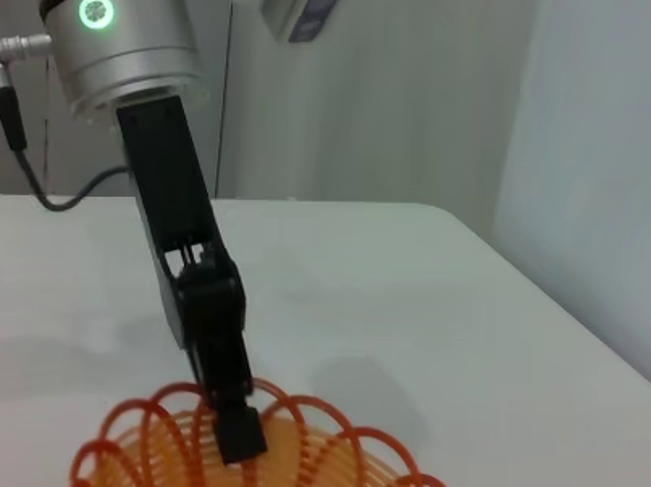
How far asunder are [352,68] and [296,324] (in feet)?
2.100

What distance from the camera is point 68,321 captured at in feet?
2.008

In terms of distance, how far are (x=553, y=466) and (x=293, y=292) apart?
23.3 centimetres

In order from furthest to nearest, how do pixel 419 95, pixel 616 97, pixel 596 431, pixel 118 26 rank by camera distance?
pixel 419 95
pixel 616 97
pixel 596 431
pixel 118 26

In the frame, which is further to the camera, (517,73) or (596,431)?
(517,73)

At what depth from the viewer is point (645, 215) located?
700 mm

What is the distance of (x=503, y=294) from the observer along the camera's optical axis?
75.5 cm

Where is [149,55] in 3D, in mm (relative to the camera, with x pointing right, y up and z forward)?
(-65, 70, 367)

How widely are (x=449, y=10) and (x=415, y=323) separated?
1.409ft

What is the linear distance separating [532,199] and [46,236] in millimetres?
403

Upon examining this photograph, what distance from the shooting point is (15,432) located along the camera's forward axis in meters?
0.501

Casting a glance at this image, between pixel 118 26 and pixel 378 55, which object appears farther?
pixel 378 55

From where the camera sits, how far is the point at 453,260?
80.2 cm

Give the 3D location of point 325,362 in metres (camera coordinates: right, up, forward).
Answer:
(0.000, -0.074, 0.614)

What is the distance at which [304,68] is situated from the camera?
1.400 m

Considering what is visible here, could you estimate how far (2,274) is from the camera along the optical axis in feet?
2.153

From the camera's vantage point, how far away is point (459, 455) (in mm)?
540

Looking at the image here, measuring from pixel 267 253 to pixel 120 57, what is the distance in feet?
1.312

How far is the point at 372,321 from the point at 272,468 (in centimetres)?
26.9

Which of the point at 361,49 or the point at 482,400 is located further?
the point at 361,49

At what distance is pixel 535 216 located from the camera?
84.1cm

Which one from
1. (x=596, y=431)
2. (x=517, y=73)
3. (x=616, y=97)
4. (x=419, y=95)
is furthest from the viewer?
(x=419, y=95)

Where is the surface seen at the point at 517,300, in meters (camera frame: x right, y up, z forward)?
(0.148, -0.044, 0.749)
